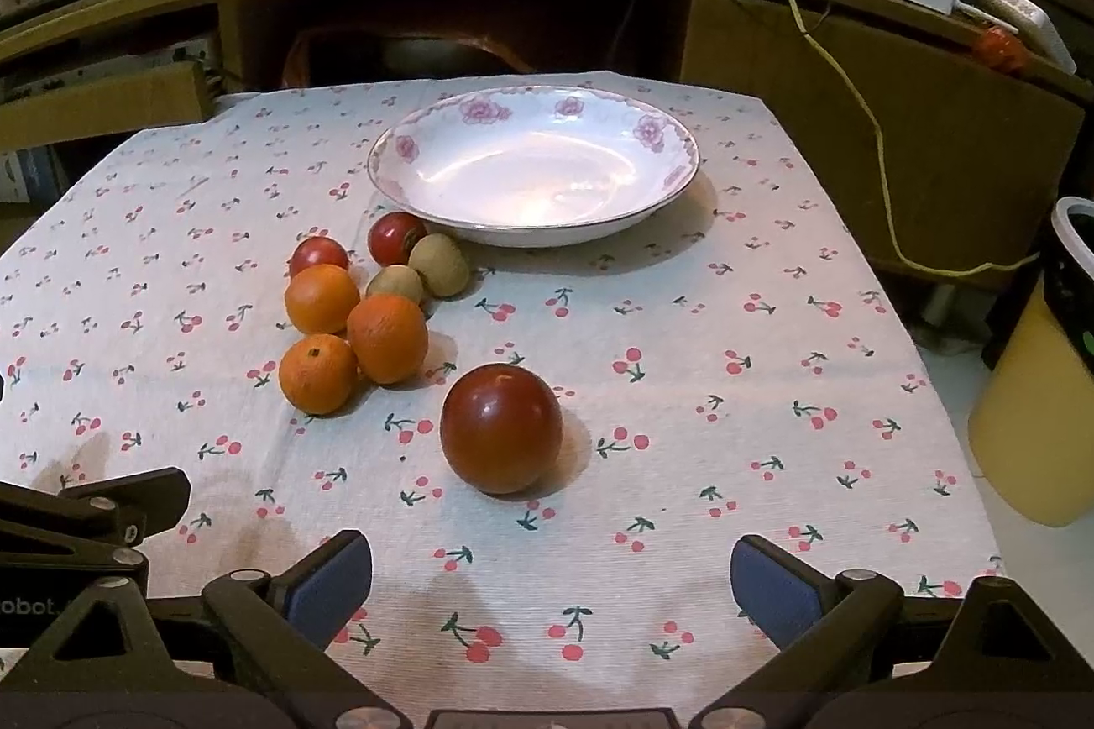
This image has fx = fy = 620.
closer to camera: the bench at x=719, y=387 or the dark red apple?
The dark red apple
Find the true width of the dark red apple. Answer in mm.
Roughly 40 millimeters
